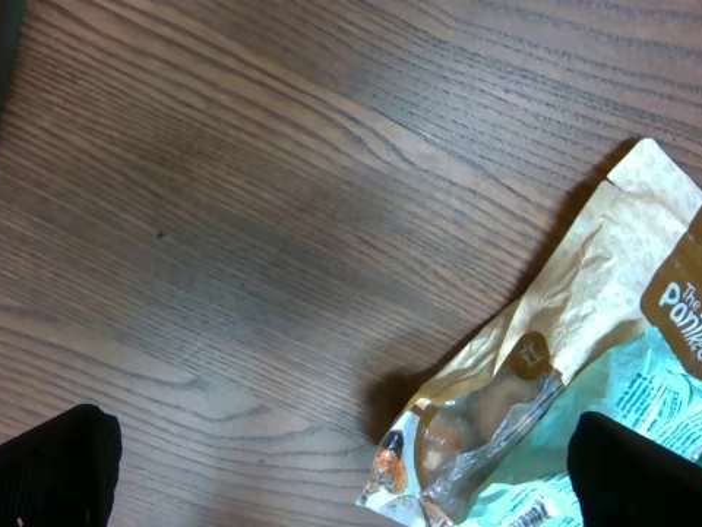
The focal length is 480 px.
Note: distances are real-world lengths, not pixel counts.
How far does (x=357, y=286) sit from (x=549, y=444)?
0.113 metres

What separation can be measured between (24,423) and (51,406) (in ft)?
0.069

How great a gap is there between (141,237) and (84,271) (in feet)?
0.116

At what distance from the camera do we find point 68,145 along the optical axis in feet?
0.714

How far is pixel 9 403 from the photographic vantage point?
25.5cm

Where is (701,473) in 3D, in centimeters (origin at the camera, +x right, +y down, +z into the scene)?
(5.0, 3.0, 6.9)

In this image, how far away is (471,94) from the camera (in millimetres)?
218

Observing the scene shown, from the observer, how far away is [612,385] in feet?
0.667

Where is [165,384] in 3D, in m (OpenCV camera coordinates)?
(-0.100, 0.065, 0.254)

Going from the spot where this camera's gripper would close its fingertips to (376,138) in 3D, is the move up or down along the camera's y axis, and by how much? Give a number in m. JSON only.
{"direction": "up", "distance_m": 0.092}

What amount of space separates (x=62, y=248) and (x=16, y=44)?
0.306 feet

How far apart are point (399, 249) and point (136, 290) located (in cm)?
13.5

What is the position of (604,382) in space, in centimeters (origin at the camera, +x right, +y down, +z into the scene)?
(10.8, 5.1, 20.4)

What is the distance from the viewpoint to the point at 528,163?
8.95 inches

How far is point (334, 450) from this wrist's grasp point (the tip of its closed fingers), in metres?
0.188

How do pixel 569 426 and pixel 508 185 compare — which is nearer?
pixel 569 426

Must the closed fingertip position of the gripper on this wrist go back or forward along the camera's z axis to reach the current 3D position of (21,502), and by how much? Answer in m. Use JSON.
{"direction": "back", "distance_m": 0.025}

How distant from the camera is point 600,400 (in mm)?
204

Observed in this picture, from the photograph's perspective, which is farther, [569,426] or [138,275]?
[138,275]

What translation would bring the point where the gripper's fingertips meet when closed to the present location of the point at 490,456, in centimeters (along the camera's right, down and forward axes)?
(6.7, 5.3, 12.1)

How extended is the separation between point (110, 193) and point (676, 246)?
0.264 meters

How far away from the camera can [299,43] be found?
209 millimetres

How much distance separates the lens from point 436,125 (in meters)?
0.221

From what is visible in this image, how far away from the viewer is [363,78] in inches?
8.44
